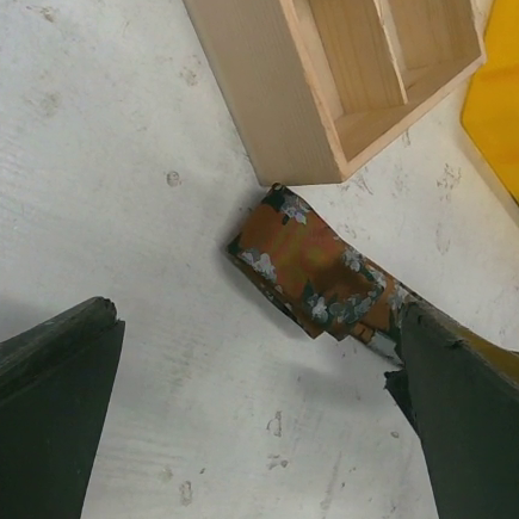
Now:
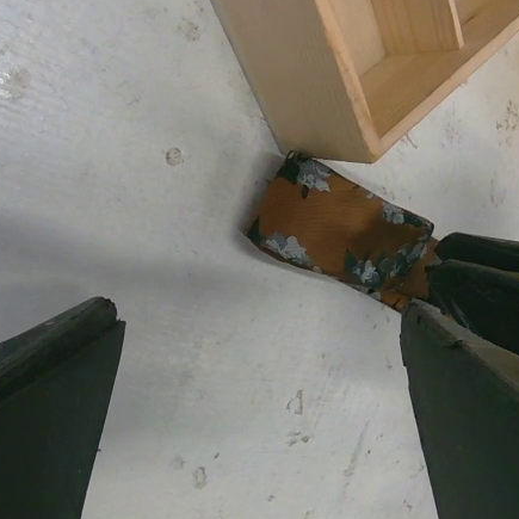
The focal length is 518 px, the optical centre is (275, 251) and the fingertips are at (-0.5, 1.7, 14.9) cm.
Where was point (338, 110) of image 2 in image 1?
[313, 137]
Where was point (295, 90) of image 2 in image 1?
[277, 124]
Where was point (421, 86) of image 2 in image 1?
[376, 129]
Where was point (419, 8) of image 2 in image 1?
[370, 73]
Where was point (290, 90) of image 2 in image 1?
[272, 124]
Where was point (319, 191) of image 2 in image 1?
[297, 222]
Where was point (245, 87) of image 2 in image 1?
[232, 128]
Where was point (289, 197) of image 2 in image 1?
[271, 221]
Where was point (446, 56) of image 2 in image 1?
[394, 110]
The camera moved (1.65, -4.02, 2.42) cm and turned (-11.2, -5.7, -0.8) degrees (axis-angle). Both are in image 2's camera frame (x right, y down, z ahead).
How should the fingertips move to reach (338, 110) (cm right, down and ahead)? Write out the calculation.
Match in image 1: (313, 137)
Lens distortion: small
Corrected for the turn = (313, 137) rotated by (11.2, 5.7, 0.8) degrees = (372, 23)
Disparity in y = 23 − 110 = -87 px
Pixels from centre = 23 − 251 = -228 px
Depth = (focal length × move down − pixels from centre × move ahead) / disparity = (518 × (-4.02) − (-228) × 2.42) / (-87) = (-2082.36 − (-551.76)) / (-87) = -1530.6 / (-87) = 17.6 cm
Right of the camera = (x − centre x) × depth / focal length = (338 − 275) × 17.6 / 518 = 2.1 cm
Down from the camera = (y − centre y) × depth / focal length = (110 − 251) × 17.6 / 518 = -4.8 cm
From the fingertips = (right, down, depth) − fingertips = (2.1, -4.8, 17.6) − (-0.5, 1.7, 14.9) = (2.6, -6.5, 2.7) cm
If I closed now, would that point be between the fingertips? no
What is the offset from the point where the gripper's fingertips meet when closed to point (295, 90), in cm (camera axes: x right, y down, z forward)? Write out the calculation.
Match in image 1: (277, 124)
Lens distortion: small
Corrected for the turn = (277, 124) rotated by (11.2, 5.7, 0.8) degrees = (334, 9)
Disparity in y = 9 − 90 = -81 px
Pixels from centre = 9 − 251 = -242 px
Depth = (focal length × move down − pixels from centre × move ahead) / disparity = (518 × (-4.02) − (-242) × 2.42) / (-81) = (-2082.36 − (-585.64)) / (-81) = -1496.72 / (-81) = 18.5 cm
Right of the camera = (x − centre x) × depth / focal length = (295 − 275) × 18.5 / 518 = 0.7 cm
Down from the camera = (y − centre y) × depth / focal length = (90 − 251) × 18.5 / 518 = -5.8 cm
From the fingertips = (right, down, depth) − fingertips = (0.7, -5.8, 18.5) − (-0.5, 1.7, 14.9) = (1.2, -7.5, 3.6) cm
If I closed now, would that point be between the fingertips? no
